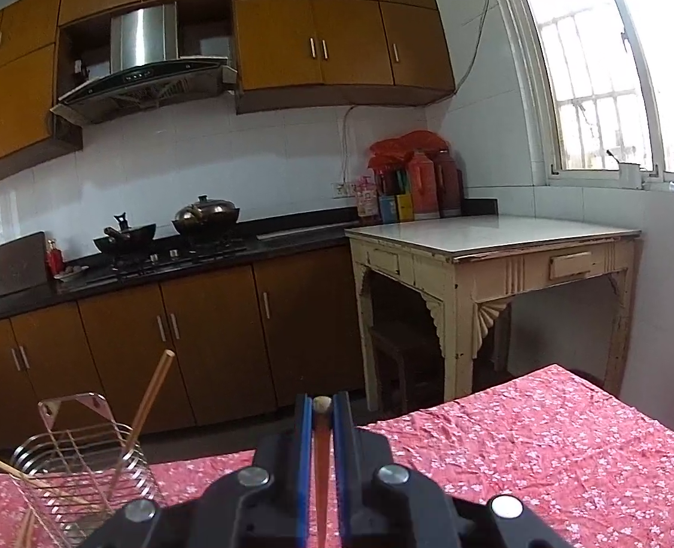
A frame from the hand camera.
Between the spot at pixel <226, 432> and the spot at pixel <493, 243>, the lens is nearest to the spot at pixel <493, 243>.
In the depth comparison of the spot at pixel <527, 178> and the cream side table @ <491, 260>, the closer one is the cream side table @ <491, 260>.
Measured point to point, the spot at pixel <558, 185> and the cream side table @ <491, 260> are 0.9 m apart.
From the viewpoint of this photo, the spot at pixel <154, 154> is 1.7 m away.
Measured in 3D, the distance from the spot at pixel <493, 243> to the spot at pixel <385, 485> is 0.8 m.
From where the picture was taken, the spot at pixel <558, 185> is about 1.3 m away.
